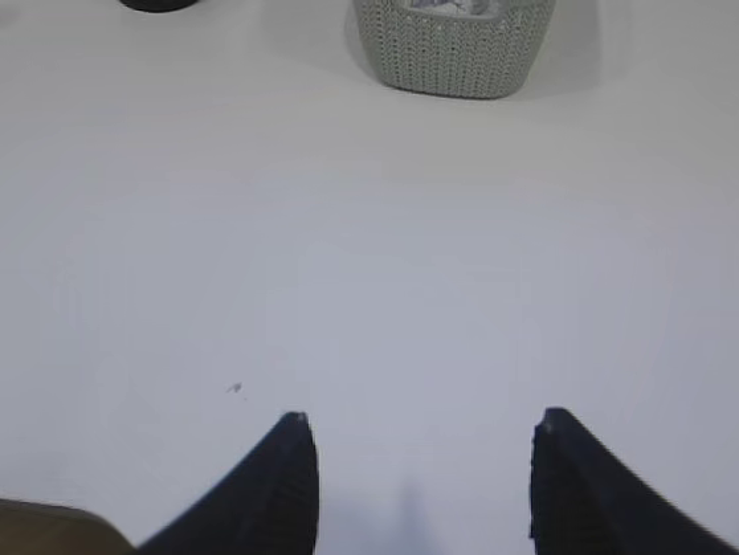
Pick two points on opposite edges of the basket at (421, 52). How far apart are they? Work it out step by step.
True size: about 12.9 cm
Edge pixels: (364, 49), (538, 49)
Size in the image = 538 - 364 = 174 px
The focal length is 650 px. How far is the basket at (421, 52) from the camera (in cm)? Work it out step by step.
Depth = focal length * true size / size in the image = 650 * 12.9 / 174 = 48.2 cm
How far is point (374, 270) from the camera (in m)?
0.409
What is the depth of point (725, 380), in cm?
37.3
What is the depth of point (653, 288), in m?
0.410
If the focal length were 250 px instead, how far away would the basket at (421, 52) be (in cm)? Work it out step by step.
Depth = focal length * true size / size in the image = 250 * 12.9 / 174 = 18.5 cm
